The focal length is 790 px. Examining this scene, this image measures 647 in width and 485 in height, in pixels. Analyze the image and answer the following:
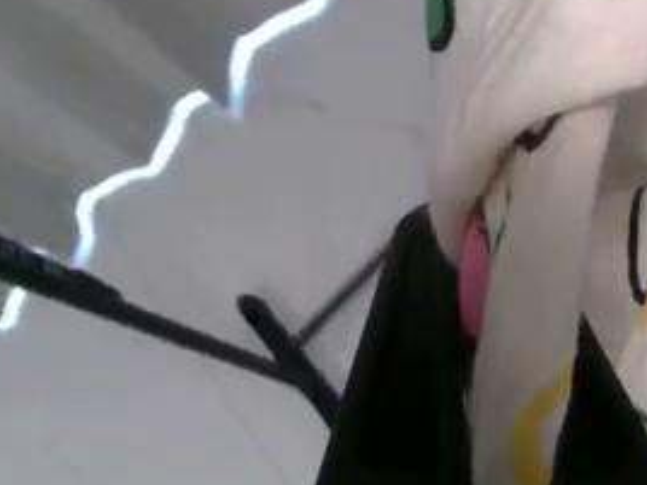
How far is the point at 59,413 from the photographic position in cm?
140.3

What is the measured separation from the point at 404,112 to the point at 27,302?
2.601 ft

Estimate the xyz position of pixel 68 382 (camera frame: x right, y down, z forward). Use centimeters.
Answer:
(-44.3, 24.7, 141.8)

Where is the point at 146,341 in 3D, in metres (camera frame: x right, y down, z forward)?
(-0.301, 0.172, 1.382)

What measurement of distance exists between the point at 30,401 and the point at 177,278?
34.6 cm

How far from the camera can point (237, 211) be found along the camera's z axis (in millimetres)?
1403

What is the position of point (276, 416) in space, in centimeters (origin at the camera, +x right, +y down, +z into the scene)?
(-6.9, 27.1, 122.5)

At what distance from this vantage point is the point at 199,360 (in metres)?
1.32

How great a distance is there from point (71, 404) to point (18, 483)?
159 mm

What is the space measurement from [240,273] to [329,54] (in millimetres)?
436

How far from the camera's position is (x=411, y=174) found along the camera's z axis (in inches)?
50.01

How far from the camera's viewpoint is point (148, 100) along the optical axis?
1.46 m

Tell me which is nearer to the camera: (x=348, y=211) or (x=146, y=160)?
(x=348, y=211)

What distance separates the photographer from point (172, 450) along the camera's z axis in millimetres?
1282

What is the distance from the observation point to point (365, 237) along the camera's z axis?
4.183 feet

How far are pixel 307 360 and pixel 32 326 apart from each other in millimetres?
579

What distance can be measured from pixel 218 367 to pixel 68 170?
0.48 meters

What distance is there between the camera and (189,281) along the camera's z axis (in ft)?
4.57

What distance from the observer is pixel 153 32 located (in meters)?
1.35
